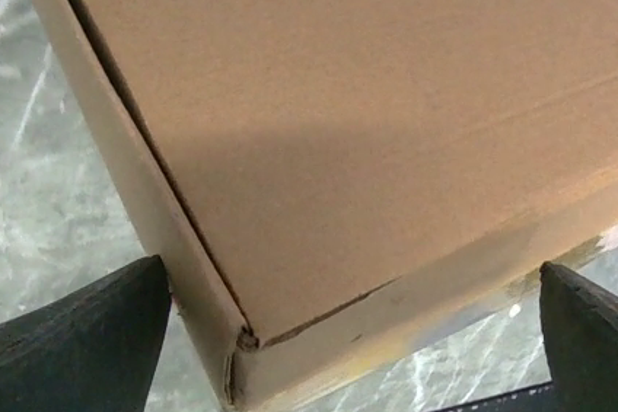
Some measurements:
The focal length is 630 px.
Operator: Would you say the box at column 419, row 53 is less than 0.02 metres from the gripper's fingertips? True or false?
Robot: False.
